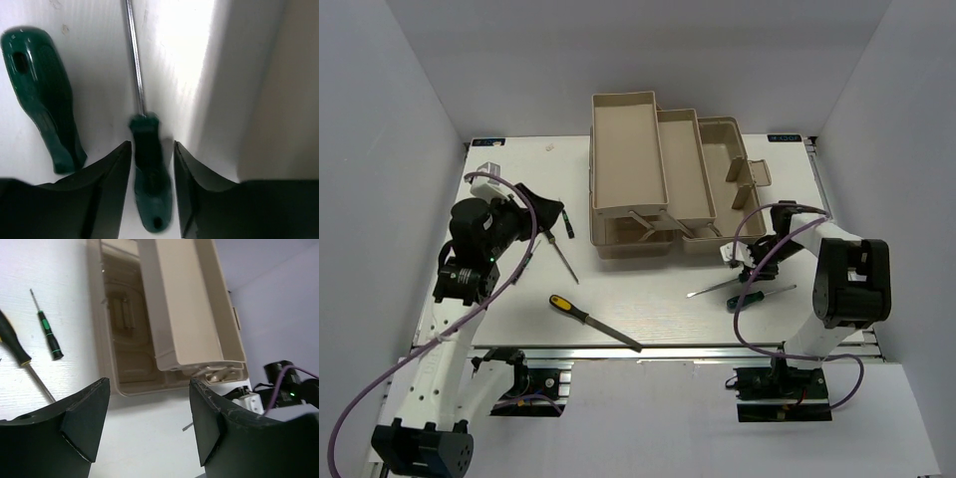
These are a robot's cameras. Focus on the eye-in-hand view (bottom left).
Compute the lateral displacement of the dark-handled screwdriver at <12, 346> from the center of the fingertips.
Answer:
Left by 0.232 m
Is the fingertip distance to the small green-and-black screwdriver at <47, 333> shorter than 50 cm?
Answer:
Yep
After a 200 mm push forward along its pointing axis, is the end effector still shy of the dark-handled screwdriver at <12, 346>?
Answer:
Nope
